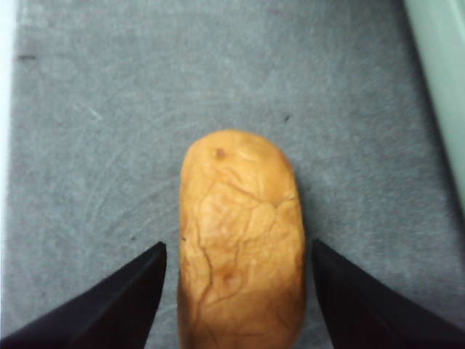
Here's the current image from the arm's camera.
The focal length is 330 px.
Getting the fingertips onto the orange-brown potato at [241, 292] requires moving 0 mm to the right, 2 mm down and 19 mm back.
